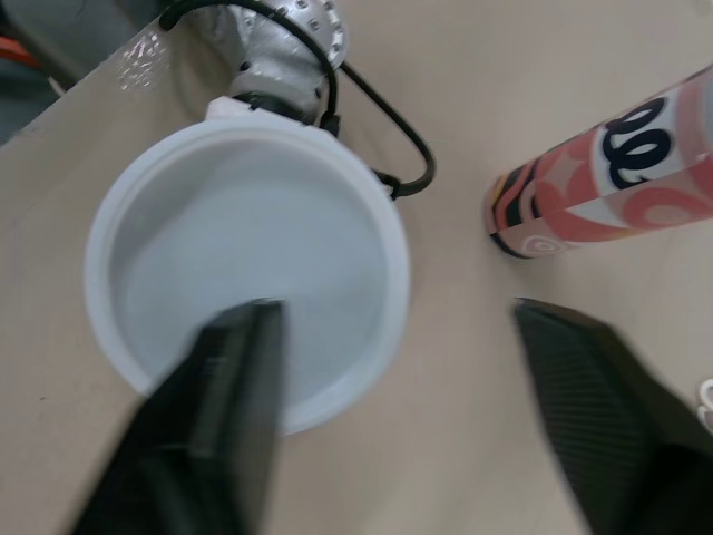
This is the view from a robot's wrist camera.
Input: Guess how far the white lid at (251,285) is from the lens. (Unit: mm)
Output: 102 mm.
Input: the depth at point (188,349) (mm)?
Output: 68 mm.
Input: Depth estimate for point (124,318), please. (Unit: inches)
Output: 3.5 in.
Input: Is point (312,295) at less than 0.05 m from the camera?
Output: No.
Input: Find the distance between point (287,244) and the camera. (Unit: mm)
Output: 102 mm.
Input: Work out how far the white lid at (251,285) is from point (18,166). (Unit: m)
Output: 0.183 m.
